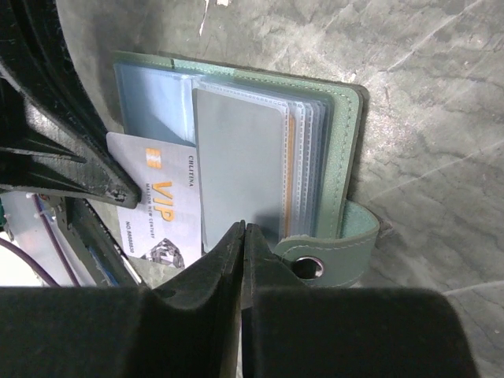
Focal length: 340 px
**Question:** The white VIP card at column 160, row 226 is on the left or the right of the end effector? Reply in plain English.
**Answer:** Confirmed: left.

**Question:** How much approach distance remains between the fingertips and the grey card at column 239, row 124? Reply in plain English.
**Answer:** It's 1.0 inches.

**Question:** Along the direction of approach, how far does the white VIP card at column 160, row 226 lie ahead of the tips? Reply in plain English.
**Answer:** Approx. 1.2 inches.

